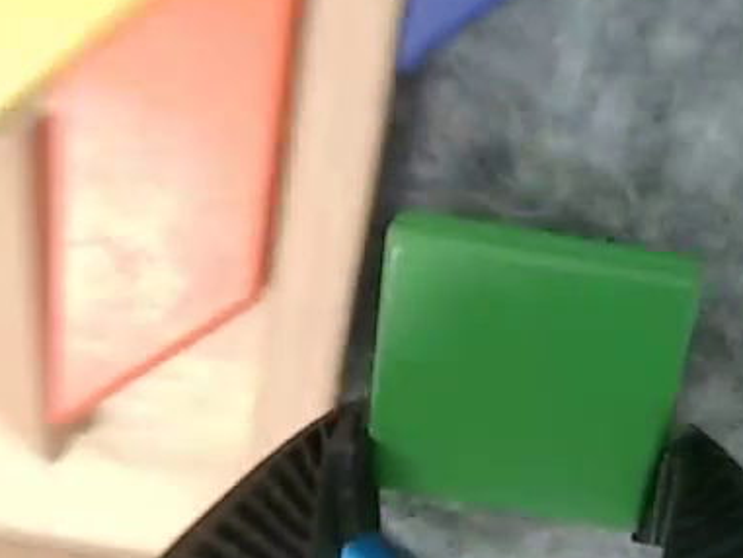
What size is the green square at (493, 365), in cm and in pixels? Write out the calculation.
Physical size ~ 3.9 cm
Edges: (377, 347), (676, 394)
Apparent size = sqrt((676 - 377)**2 + (394 - 347)**2) = 303 px
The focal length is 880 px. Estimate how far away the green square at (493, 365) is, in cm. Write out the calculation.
Distance = focal length * physical size / apparent size = 880 * 3.9 / 303 = 11.3 cm
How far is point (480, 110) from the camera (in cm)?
11.7
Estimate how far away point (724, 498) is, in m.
0.107
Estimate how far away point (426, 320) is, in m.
0.110
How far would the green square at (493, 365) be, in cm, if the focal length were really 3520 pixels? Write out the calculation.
Distance = focal length * physical size / apparent size = 3520 * 3.9 / 303 = 45.3 cm
